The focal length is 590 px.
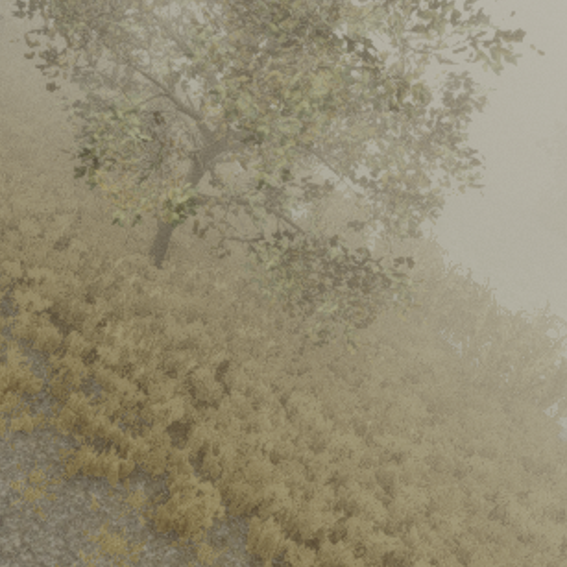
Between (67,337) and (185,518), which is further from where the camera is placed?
(67,337)

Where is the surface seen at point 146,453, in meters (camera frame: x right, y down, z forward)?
(-1.99, 2.33, 9.07)

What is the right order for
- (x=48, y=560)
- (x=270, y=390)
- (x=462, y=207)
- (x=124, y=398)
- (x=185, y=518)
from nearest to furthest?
(x=48, y=560) → (x=185, y=518) → (x=124, y=398) → (x=270, y=390) → (x=462, y=207)

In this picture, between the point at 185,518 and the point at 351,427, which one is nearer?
the point at 185,518

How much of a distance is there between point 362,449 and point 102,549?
4.91 metres

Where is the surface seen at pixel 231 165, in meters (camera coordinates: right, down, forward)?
(-2.06, -4.72, 22.69)

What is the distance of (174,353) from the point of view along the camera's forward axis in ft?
37.2

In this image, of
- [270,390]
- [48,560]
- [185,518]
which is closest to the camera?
[48,560]

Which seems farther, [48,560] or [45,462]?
[45,462]

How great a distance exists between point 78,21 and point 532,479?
1243cm

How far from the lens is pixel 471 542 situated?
10.7 meters

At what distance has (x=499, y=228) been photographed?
34357 millimetres

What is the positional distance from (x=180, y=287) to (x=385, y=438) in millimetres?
5248

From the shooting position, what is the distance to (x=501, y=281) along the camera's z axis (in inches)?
1017

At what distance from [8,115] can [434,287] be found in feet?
44.2

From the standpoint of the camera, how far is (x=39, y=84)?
22.1 meters

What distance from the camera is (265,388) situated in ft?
38.1

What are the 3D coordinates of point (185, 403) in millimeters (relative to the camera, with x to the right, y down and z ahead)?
(-1681, 1907, 10506)

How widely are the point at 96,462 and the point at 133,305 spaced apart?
4414mm

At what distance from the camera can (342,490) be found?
10.3m

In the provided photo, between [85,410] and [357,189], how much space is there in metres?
22.5

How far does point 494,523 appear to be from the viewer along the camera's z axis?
10831mm
